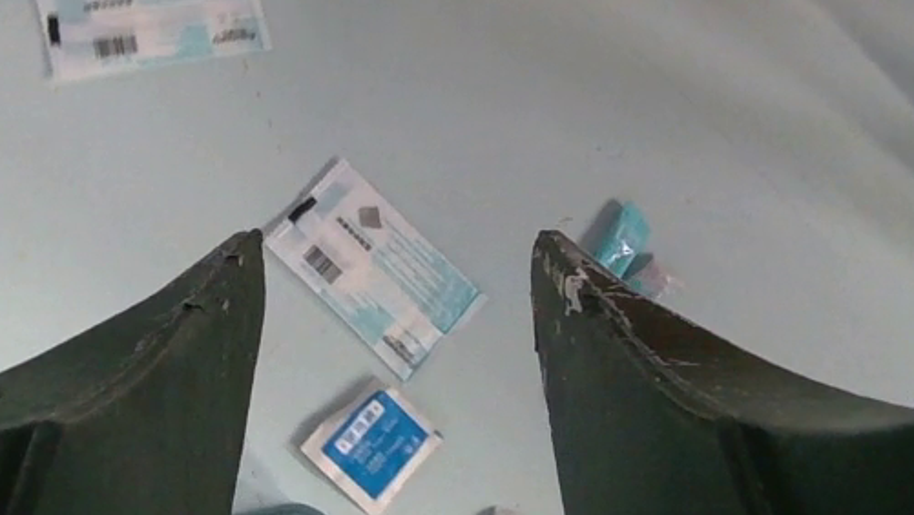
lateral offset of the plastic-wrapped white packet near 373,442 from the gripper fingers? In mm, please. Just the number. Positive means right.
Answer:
-12
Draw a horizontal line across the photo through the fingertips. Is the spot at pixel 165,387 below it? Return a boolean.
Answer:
True
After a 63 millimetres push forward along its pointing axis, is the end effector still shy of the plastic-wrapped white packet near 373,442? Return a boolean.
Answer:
False
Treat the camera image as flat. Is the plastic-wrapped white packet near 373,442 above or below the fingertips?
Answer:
Below
